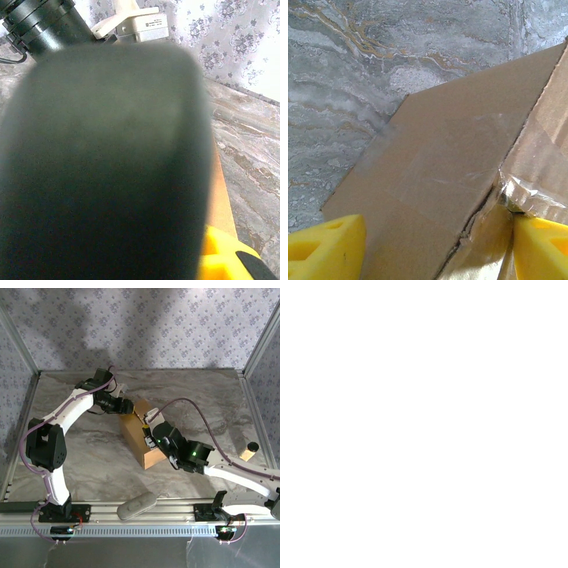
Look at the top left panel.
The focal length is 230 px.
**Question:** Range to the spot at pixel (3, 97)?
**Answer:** around 48.0 centimeters

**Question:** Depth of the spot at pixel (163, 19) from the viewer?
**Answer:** around 22.5 centimeters

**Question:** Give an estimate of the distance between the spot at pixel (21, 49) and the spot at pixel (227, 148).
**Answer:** around 37.9 centimeters

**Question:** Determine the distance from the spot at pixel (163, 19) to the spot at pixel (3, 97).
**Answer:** around 40.5 centimeters

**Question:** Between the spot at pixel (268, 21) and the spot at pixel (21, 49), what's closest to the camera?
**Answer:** the spot at pixel (21, 49)

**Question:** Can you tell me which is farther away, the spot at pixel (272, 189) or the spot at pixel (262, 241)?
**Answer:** the spot at pixel (272, 189)

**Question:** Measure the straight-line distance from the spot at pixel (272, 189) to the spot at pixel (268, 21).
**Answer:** around 33.8 centimeters

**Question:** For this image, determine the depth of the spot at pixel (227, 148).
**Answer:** around 43.9 centimeters

